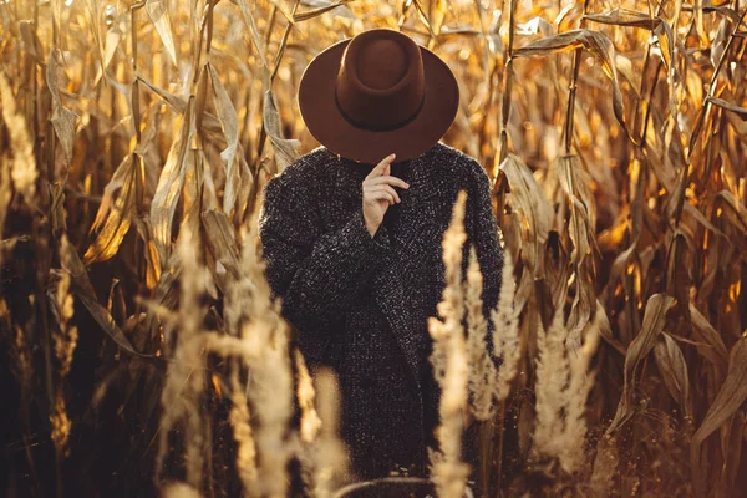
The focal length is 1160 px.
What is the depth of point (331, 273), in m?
2.444
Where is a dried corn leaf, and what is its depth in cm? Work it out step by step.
Position in the image: (171, 186)
Edge pixels: (161, 263), (191, 96)
Size in the image = sqrt((191 - 161)^2 + (263 - 96)^2) = 170 px
Real size ≈ 38.8 cm
Distance from the camera = focal length * real size / size in the image = 1160 * 38.8 / 170 = 264.8 cm
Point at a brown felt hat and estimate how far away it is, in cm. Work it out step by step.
Position in the image: (377, 97)
Edge pixels: (299, 97), (458, 97)
Size in the image = 458 - 299 = 159 px
Real size ≈ 33.6 cm
Distance from the camera = focal length * real size / size in the image = 1160 * 33.6 / 159 = 245.1 cm
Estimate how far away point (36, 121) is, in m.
2.828
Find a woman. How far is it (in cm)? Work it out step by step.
Position in the image: (375, 238)
Edge pixels: (375, 32), (375, 477)
Size in the image = 477 - 32 = 445 px
Real size ≈ 97.7 cm
Distance from the camera = focal length * real size / size in the image = 1160 * 97.7 / 445 = 254.7 cm
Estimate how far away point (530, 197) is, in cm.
267.4
